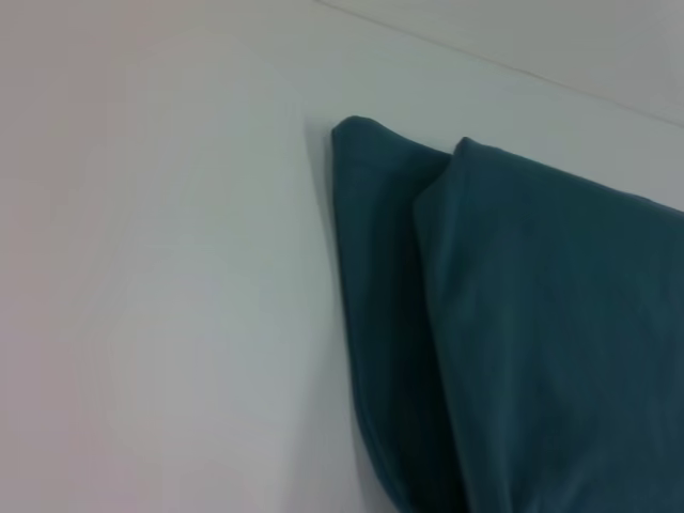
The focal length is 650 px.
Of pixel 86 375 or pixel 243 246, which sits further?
pixel 243 246

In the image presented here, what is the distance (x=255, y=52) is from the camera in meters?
0.30

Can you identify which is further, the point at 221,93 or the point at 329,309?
the point at 221,93

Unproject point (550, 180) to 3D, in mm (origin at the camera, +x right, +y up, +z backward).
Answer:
(108, 41, -328)

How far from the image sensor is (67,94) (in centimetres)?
24.3

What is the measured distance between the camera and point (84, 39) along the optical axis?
10.29 inches

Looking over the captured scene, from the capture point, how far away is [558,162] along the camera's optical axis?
1.144 feet

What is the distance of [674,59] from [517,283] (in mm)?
309

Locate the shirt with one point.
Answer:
(534, 322)

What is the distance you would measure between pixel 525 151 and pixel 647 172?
88mm

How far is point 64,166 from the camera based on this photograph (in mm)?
226

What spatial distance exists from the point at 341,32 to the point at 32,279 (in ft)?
0.67

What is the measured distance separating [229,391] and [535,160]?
8.35 inches

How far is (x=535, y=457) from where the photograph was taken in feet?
0.78

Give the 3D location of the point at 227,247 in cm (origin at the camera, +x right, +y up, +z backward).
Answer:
(-3.9, 0.5, -23.5)

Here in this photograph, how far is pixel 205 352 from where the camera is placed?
21.0 centimetres

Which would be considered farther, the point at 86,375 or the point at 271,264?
the point at 271,264

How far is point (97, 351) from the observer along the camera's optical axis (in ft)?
0.65
